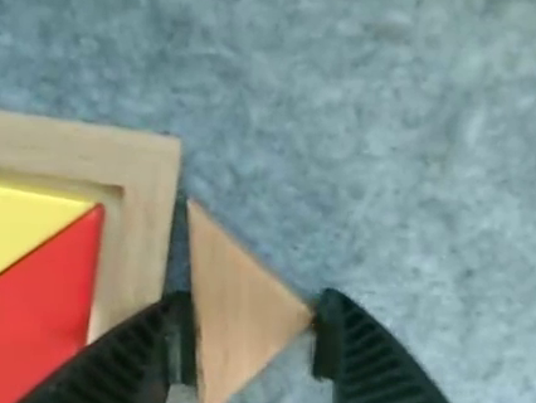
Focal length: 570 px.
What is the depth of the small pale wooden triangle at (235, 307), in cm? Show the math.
Real size: about 2.3 cm
Endpoints: (195, 310), (306, 303)
Size in pixels = sqrt((306 - 195)^2 + (310 - 303)^2) = 111 px
Distance from the camera = focal length * real size / size in pixels = 570 * 2.3 / 111 = 11.8 cm
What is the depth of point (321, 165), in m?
0.115
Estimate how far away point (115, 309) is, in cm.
11.4
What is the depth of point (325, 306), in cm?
11.3
